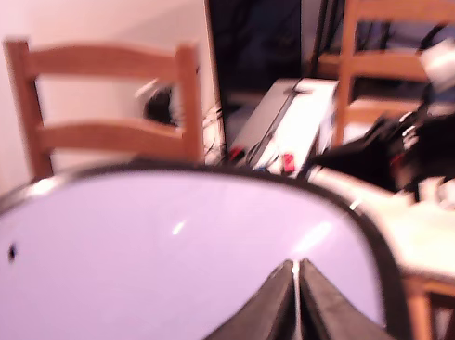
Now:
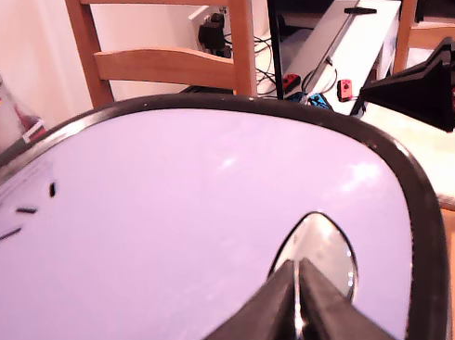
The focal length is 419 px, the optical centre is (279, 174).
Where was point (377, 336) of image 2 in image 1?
on the gripper
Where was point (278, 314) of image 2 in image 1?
on the gripper
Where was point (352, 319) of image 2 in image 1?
on the gripper
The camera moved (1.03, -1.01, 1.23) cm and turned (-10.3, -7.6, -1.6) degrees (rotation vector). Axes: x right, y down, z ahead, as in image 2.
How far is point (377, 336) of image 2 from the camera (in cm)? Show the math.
Same point in image 1: it moves with the camera, so can't triangulate
Estimated depth: about 8.4 cm
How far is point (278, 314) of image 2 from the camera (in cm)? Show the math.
Same point in image 1: it moves with the camera, so can't triangulate
Estimated depth: about 9.5 cm
